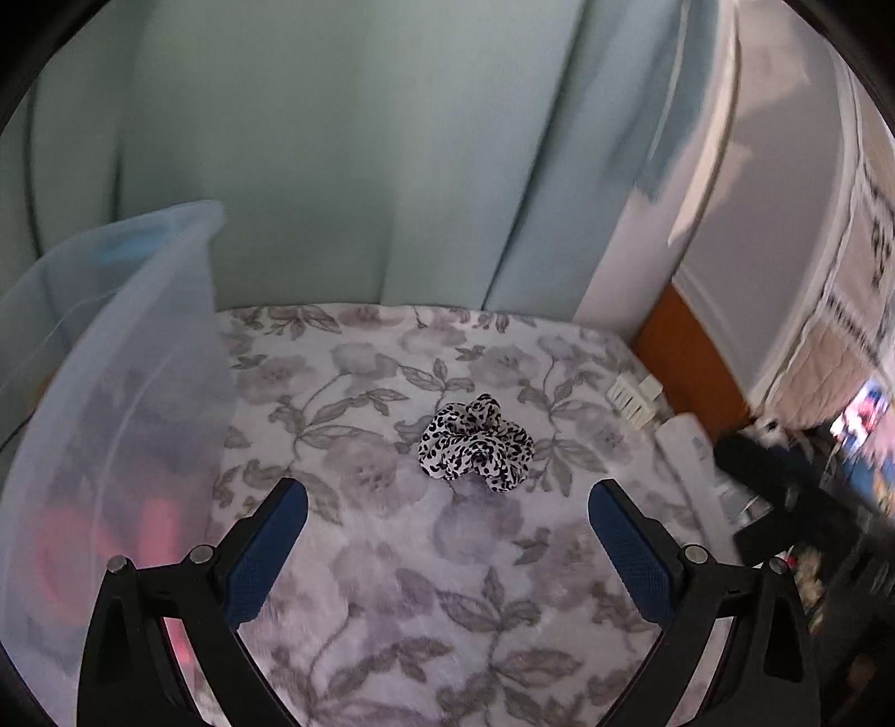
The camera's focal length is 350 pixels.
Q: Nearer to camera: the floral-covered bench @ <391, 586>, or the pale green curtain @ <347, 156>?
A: Looks like the floral-covered bench.
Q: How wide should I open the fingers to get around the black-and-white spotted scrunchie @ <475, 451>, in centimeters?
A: roughly 8.3 cm
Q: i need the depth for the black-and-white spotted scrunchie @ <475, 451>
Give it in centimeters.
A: Roughly 21.1 cm.
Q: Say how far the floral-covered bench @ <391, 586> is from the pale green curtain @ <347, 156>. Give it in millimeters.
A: Best guess: 305 mm.
